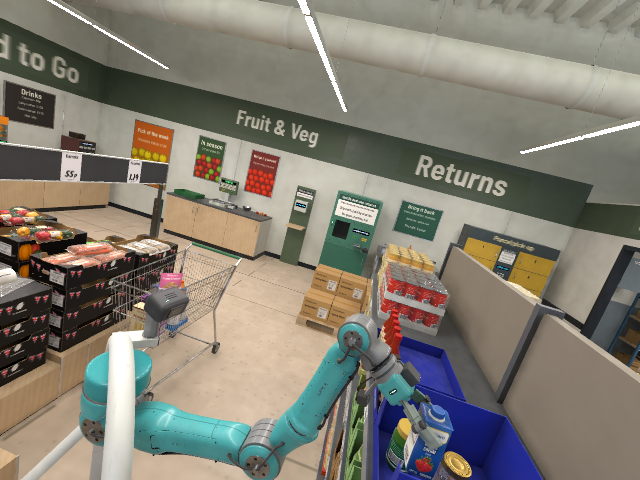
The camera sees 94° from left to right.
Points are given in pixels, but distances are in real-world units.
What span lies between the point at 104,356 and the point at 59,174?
2.040 m

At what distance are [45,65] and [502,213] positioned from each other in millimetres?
9035

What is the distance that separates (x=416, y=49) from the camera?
4097 mm

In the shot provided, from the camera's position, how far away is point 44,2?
5.258 m

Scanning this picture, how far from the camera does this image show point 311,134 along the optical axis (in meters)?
6.061

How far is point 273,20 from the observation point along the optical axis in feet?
14.357

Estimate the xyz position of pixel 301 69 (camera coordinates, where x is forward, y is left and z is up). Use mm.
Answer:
(5894, 368, 3388)

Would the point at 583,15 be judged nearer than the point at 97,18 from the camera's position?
Yes

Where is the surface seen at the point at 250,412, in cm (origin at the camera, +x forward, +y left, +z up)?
(248.6, 58.2, -144.6)

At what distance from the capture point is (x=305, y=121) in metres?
6.040

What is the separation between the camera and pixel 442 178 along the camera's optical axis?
574.3 cm

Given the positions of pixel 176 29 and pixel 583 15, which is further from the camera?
pixel 176 29

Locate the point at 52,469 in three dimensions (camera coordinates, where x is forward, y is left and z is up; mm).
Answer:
(1738, 1567, -1345)

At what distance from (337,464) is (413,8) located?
6.777 metres

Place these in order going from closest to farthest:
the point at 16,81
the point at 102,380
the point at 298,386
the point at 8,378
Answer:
the point at 102,380 < the point at 8,378 < the point at 298,386 < the point at 16,81

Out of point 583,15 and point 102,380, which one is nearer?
point 102,380

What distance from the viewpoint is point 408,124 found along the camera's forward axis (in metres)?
5.701

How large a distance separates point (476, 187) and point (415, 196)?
44.15 inches

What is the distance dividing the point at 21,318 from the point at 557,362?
2.739 meters

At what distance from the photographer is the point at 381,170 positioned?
19.448 feet

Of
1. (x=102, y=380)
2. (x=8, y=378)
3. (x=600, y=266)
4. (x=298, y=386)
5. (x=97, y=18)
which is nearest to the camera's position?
(x=102, y=380)

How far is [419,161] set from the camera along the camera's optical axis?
5768mm

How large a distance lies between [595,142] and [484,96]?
205.4cm
